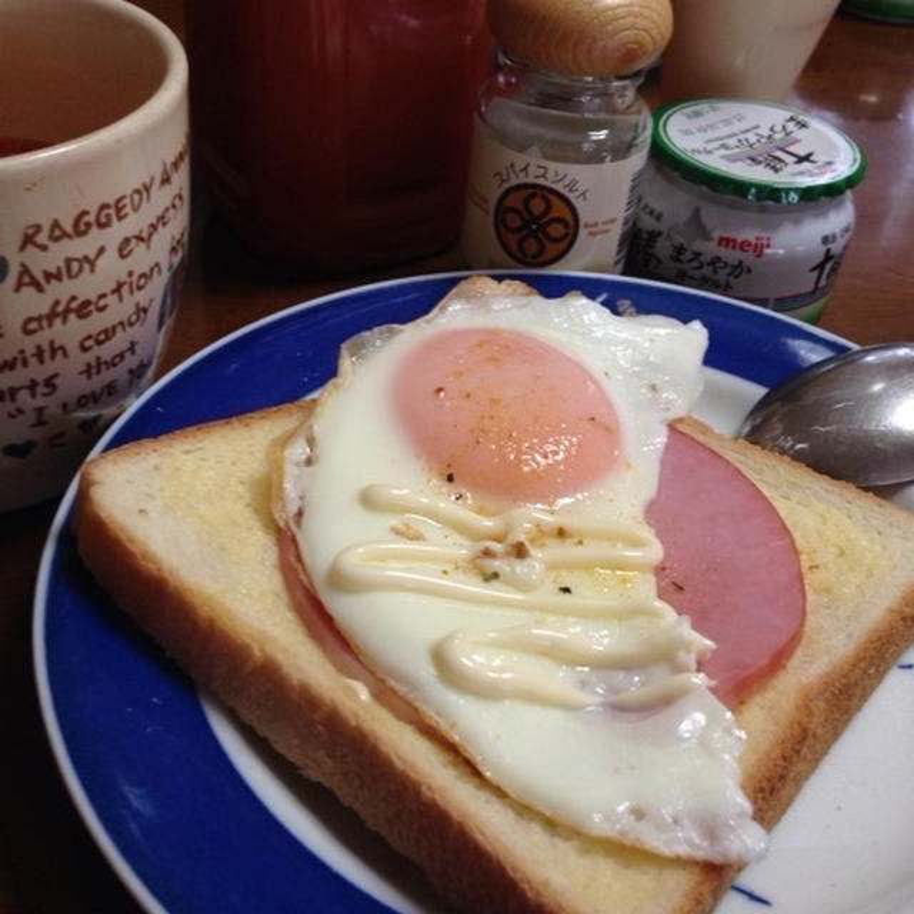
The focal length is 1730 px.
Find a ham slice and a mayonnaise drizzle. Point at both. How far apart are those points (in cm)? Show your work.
Ham slice: at (727, 566), depth ≈ 32.4 cm
Mayonnaise drizzle: at (530, 593), depth ≈ 30.8 cm
Offset in the image plane ≈ 3.8 cm
Depth offset = 32.4 - 30.8 = 1.6 cm
Straight-line distance = sqrt(offset in the image plane^2 + depth offset^2) = sqrt(3.8^2 + 1.6^2) = 4.1 cm
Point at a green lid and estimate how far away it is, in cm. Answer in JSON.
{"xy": [756, 150], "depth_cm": 42.0}
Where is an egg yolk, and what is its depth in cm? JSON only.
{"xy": [504, 414], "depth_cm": 33.2}
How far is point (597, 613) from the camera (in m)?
0.31
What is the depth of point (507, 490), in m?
0.32
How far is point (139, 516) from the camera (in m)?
0.33
